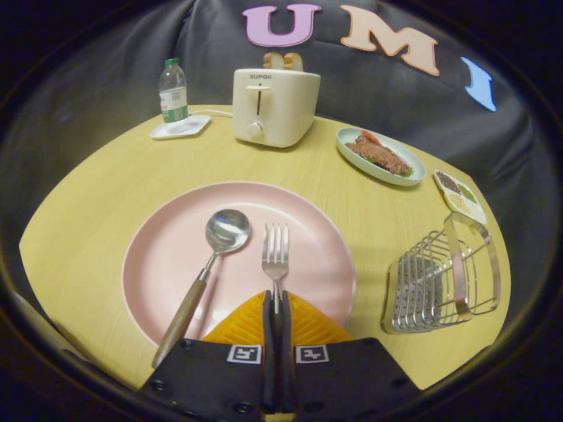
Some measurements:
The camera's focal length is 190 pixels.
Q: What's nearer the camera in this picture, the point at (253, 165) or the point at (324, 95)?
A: the point at (253, 165)
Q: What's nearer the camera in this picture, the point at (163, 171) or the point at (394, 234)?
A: the point at (394, 234)
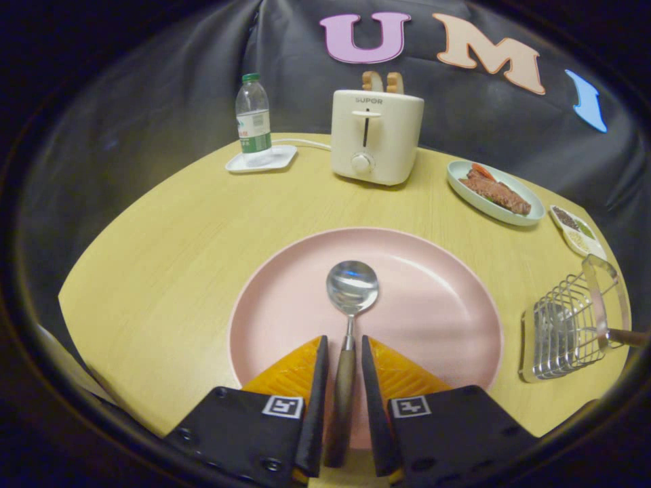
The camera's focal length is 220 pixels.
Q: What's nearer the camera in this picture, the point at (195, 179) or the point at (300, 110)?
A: the point at (195, 179)
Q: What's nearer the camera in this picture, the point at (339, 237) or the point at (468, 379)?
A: the point at (468, 379)
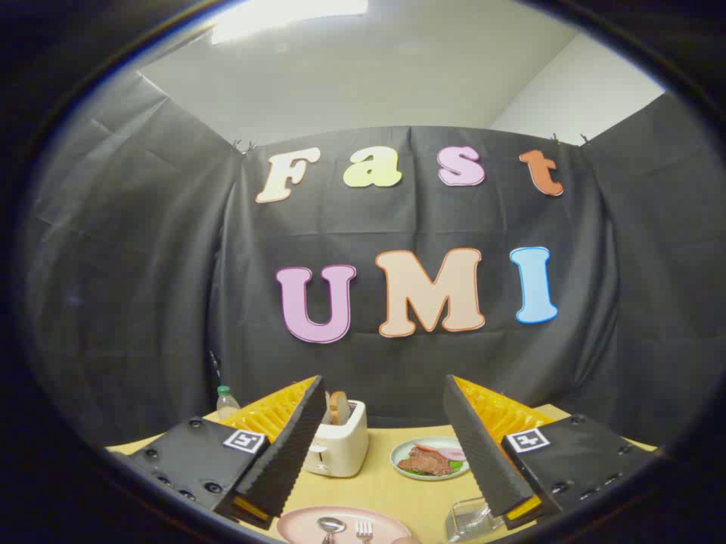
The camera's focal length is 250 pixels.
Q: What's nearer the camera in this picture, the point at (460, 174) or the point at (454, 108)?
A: the point at (460, 174)
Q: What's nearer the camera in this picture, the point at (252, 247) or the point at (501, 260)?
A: the point at (501, 260)
